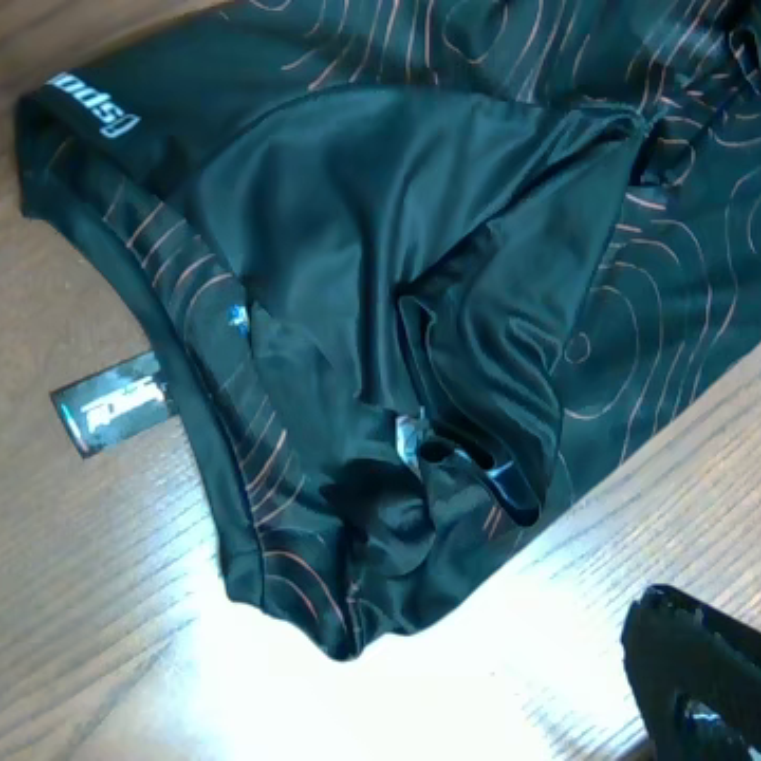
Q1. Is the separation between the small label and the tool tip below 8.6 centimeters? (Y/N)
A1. N

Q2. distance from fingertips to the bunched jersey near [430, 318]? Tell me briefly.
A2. About 22.3 centimeters.

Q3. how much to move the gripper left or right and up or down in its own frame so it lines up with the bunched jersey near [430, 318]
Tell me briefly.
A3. Shift 5.5 centimeters right and 3.5 centimeters down.

